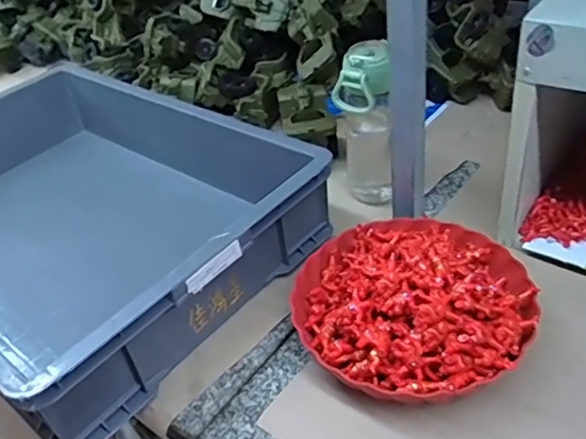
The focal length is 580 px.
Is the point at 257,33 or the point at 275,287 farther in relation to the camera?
the point at 257,33

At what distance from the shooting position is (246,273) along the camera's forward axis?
0.672 m

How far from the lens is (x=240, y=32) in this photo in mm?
1071

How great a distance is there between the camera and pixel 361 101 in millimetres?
721

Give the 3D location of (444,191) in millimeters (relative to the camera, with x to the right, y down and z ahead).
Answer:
(219, -41, 840)

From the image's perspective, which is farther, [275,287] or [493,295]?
[275,287]

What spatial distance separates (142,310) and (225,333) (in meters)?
0.141

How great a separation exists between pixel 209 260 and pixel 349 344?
0.540 ft

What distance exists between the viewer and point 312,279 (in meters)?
0.671

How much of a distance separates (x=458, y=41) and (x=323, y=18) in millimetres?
236

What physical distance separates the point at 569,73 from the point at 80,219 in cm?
75.3

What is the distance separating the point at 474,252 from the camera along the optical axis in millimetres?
666

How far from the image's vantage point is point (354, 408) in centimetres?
55.9

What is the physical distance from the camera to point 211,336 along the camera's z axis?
2.126 feet

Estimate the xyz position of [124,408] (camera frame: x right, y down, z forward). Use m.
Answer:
(-0.167, 0.187, 0.577)

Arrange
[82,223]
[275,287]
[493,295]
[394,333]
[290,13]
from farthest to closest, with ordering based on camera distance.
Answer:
1. [290,13]
2. [82,223]
3. [275,287]
4. [493,295]
5. [394,333]

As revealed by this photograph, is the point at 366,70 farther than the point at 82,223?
No

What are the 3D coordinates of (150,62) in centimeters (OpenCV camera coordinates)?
(-27.7, -30.5, 113.1)

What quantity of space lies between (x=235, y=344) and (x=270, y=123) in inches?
17.96

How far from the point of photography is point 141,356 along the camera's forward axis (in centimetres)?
58.7

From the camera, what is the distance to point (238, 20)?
1.103 meters

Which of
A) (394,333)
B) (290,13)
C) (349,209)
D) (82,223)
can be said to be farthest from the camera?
(290,13)

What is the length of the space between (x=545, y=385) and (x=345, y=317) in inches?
7.91
